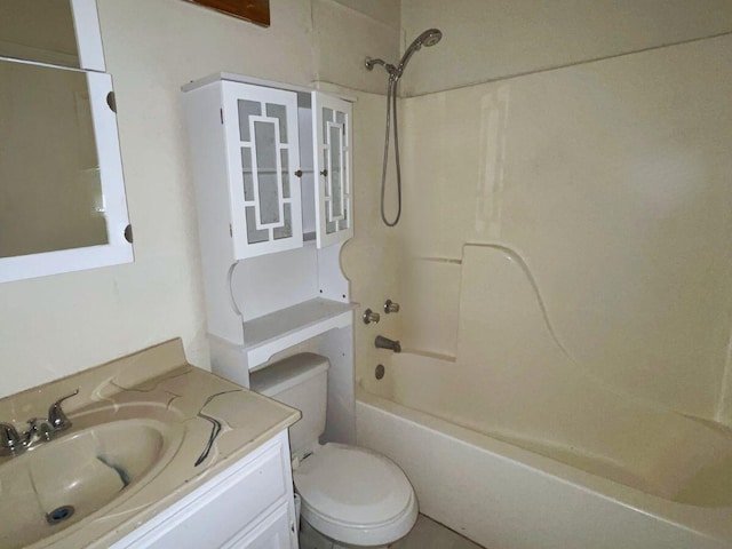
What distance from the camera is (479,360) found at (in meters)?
1.92

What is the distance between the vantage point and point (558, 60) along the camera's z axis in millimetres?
1566

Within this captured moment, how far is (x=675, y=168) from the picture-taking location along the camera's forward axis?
142 centimetres

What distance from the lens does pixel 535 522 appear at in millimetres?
1258

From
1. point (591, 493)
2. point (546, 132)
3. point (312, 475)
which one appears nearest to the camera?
point (591, 493)

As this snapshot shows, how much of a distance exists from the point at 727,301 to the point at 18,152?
223 centimetres

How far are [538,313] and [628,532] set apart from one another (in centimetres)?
87

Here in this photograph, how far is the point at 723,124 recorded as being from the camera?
132 cm

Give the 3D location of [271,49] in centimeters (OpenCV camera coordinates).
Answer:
(-34, -80, 137)

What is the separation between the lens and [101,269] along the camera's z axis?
1050 millimetres

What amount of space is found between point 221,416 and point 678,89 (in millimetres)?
1852

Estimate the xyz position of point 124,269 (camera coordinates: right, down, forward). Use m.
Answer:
(-0.69, -0.01, 1.09)

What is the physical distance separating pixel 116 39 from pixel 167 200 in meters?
0.43

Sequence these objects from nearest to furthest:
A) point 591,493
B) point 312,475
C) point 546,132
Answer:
point 591,493 → point 312,475 → point 546,132

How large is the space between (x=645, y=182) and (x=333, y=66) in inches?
51.9

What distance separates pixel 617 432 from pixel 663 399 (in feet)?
0.77

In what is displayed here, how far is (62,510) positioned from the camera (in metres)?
0.84

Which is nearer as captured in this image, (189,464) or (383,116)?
(189,464)

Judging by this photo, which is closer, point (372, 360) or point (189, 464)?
point (189, 464)

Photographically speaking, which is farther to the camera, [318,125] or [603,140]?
[603,140]

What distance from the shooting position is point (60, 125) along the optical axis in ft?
3.12

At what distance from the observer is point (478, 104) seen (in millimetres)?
1775

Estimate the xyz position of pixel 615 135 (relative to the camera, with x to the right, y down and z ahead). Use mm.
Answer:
(985, -548, 1510)
